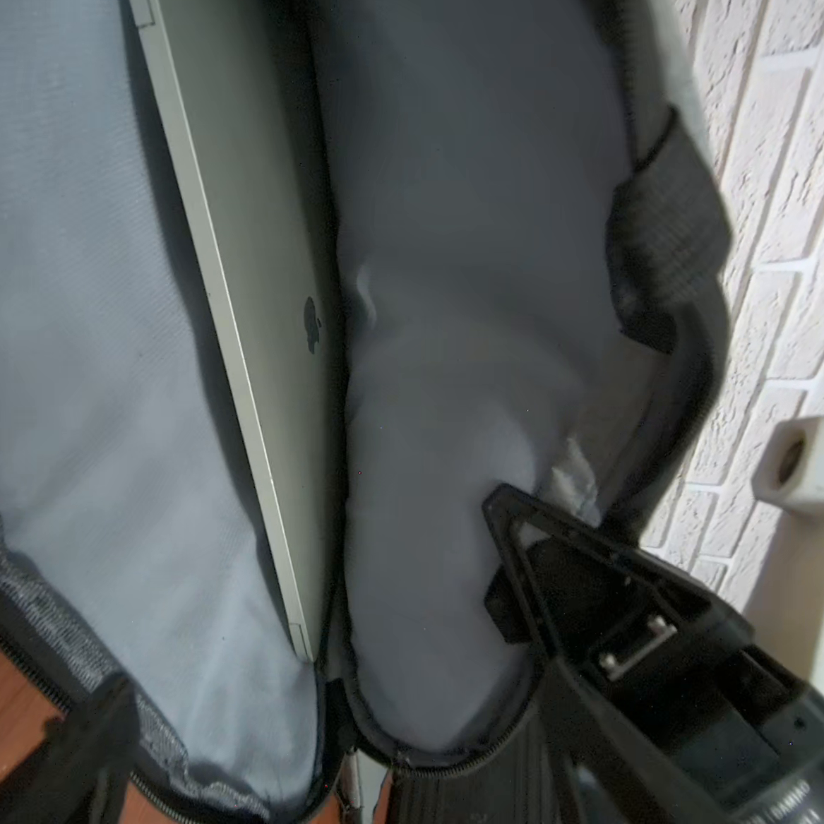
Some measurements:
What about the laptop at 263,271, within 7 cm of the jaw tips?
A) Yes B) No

B)

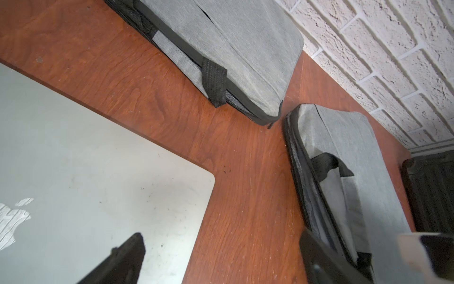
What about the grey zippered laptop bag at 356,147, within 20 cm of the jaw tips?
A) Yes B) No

B)

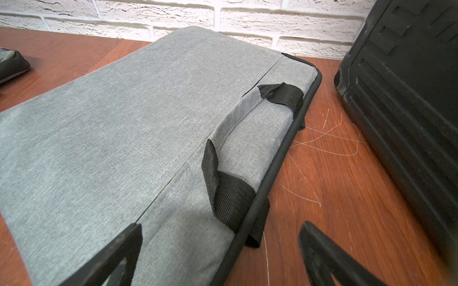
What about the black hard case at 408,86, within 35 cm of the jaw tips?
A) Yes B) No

A)

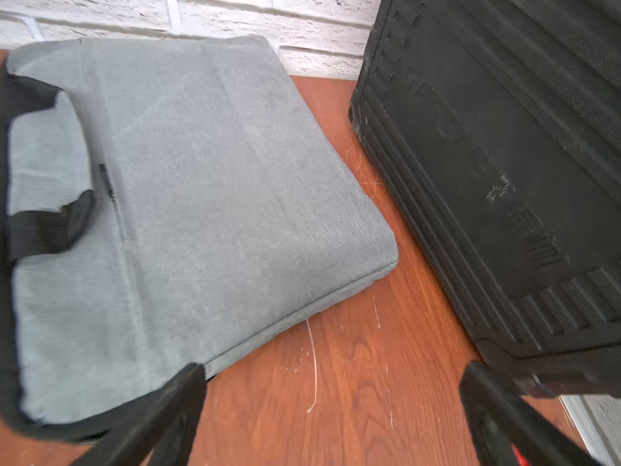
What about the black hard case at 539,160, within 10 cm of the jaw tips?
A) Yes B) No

B)

